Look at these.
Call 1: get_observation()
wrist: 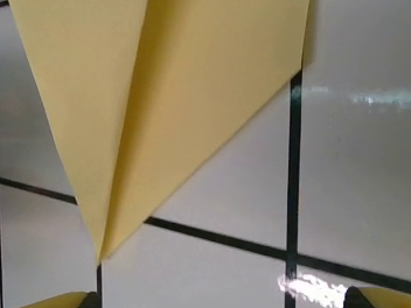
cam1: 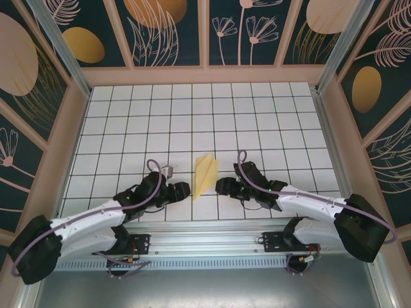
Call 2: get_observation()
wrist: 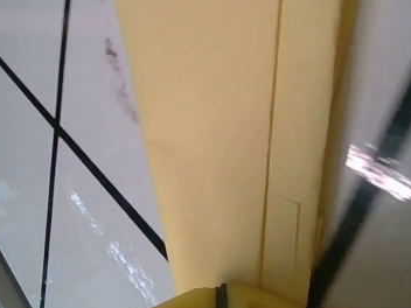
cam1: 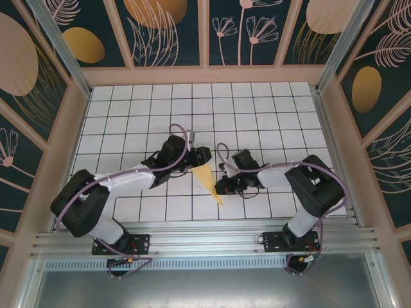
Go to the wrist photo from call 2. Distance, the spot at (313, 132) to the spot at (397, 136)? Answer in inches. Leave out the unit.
0.5
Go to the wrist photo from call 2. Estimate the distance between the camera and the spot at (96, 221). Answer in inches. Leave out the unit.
5.6
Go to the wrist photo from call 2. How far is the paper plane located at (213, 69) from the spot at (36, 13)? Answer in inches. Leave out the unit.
3.5
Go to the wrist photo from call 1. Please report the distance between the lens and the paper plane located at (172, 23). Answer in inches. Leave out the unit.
6.7
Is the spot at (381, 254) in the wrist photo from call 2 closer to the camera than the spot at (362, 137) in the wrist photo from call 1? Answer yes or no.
yes
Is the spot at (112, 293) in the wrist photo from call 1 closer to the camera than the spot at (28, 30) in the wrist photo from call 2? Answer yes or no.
no
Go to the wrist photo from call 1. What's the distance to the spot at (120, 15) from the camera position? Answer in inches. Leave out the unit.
6.1
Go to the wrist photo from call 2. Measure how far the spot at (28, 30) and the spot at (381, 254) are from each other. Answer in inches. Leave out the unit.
5.3
